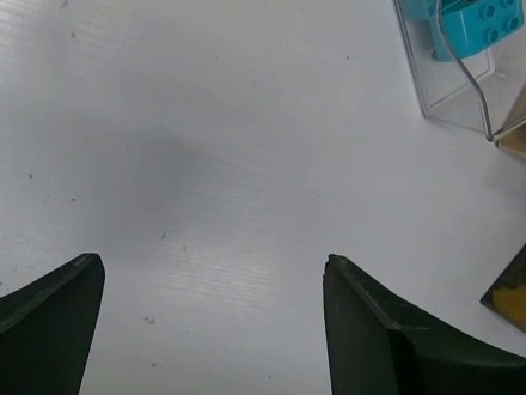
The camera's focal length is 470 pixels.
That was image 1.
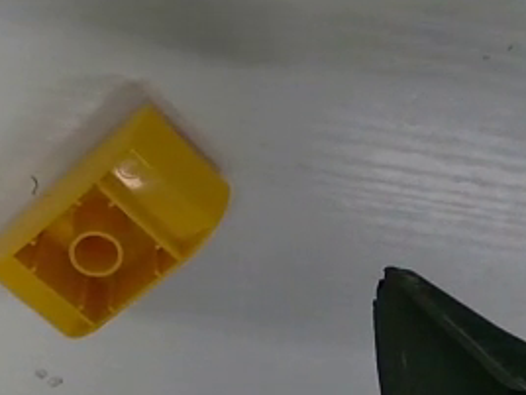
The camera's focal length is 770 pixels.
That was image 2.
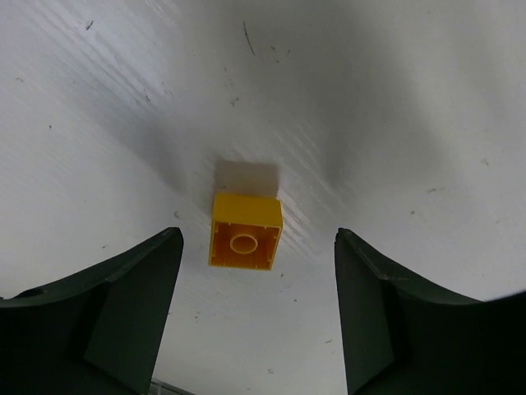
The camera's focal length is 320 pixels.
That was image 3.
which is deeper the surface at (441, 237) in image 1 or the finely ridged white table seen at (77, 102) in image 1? surface at (441, 237) in image 1
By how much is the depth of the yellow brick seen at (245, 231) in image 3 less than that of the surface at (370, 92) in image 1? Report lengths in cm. 19.6
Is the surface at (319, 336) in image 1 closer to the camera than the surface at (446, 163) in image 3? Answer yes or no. no
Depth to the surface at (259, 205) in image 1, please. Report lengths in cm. 33.6
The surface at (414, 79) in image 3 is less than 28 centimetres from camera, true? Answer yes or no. yes
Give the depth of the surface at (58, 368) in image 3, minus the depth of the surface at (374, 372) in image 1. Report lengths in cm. -2.0
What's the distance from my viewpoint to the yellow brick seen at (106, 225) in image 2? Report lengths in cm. 18.3
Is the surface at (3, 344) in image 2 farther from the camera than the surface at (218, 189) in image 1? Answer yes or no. no
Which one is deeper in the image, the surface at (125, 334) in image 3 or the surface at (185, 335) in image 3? surface at (185, 335) in image 3
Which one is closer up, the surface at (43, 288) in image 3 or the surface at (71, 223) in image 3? surface at (43, 288) in image 3
